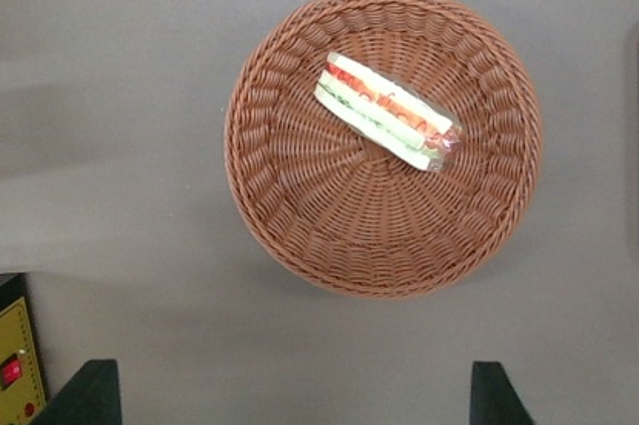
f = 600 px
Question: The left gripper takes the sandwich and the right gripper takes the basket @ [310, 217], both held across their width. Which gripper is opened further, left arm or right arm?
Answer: right arm

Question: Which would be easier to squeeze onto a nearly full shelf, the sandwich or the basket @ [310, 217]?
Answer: the sandwich

